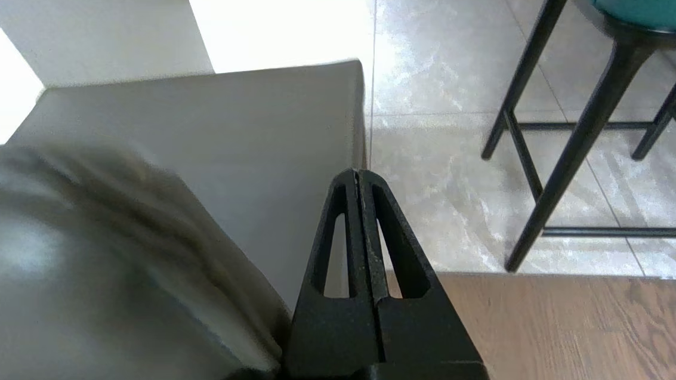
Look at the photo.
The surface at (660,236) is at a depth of 76.2 cm.
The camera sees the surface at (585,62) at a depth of 141.8 cm.
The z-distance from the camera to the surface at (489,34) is 159.3 cm.
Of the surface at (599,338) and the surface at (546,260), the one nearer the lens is the surface at (599,338).
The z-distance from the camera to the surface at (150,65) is 88.1 cm.
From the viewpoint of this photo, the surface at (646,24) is 50.5 cm away.
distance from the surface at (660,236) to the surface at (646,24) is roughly 46.1 cm
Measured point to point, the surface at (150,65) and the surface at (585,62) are 143.8 cm apart.
